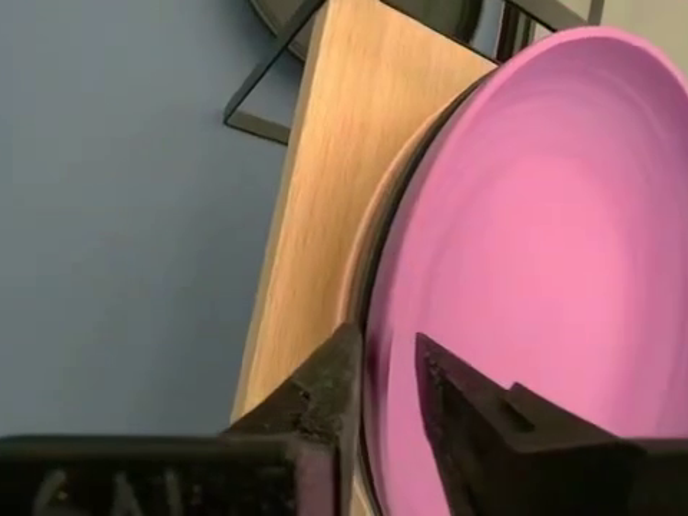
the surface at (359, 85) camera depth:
15.5 centimetres
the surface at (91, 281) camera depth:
24.4 centimetres
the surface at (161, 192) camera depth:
26.1 centimetres
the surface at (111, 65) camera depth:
24.8 centimetres
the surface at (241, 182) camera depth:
28.2 centimetres
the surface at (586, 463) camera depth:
4.3 centimetres
